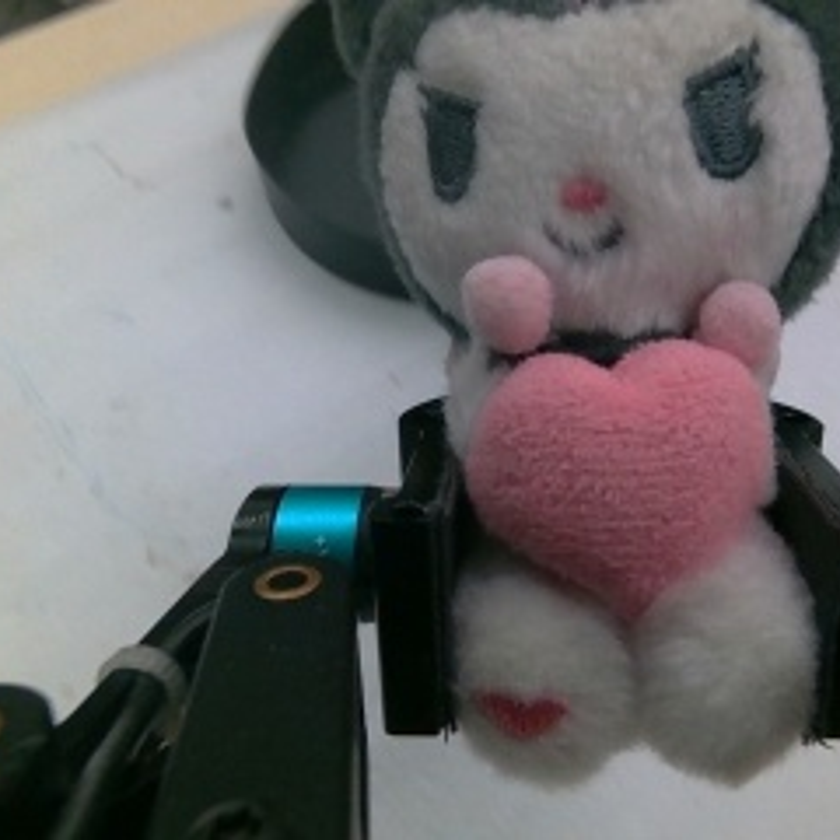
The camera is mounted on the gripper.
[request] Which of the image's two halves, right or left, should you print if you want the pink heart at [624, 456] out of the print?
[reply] Left
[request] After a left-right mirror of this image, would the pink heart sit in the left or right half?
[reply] Left
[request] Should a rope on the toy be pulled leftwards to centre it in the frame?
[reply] Yes
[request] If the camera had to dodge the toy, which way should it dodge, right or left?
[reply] Left
